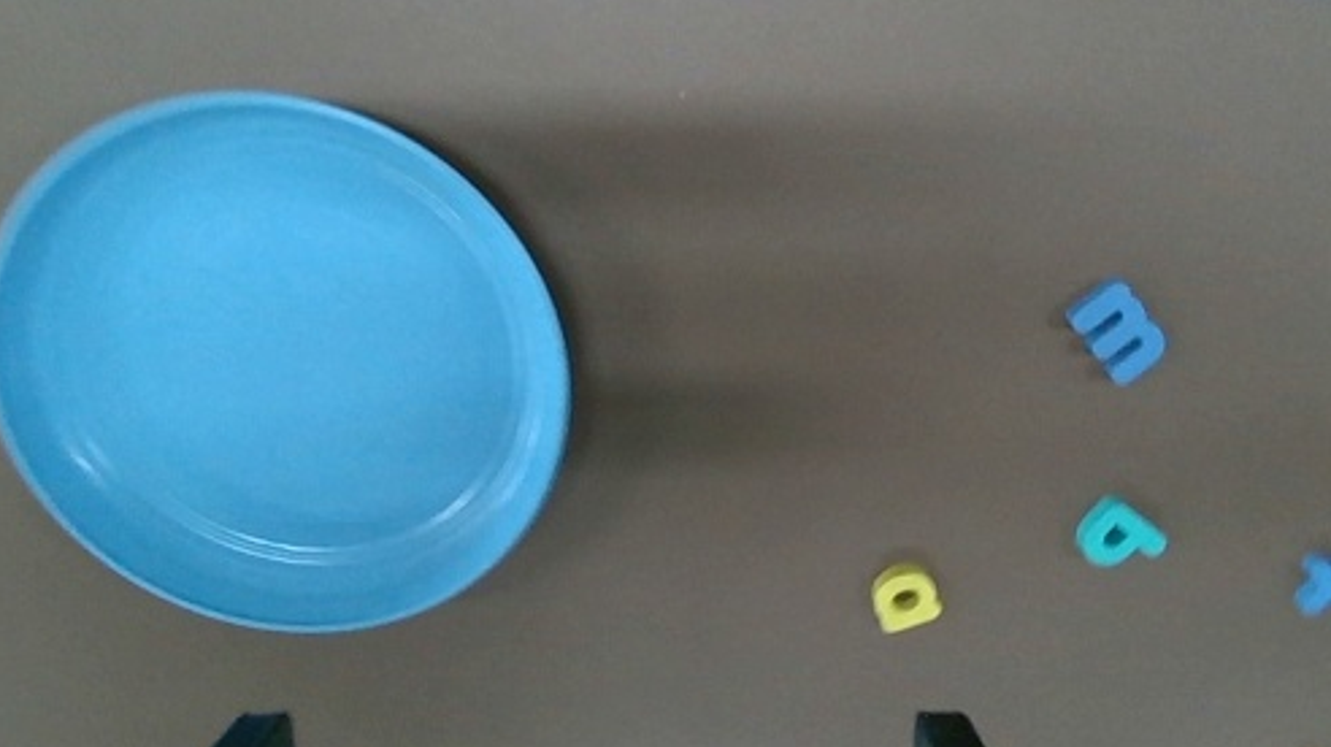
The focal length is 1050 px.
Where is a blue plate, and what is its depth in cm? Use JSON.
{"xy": [271, 342], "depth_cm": 37.4}
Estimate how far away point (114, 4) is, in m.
0.340
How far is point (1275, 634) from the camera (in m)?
0.441
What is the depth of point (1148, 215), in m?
0.378
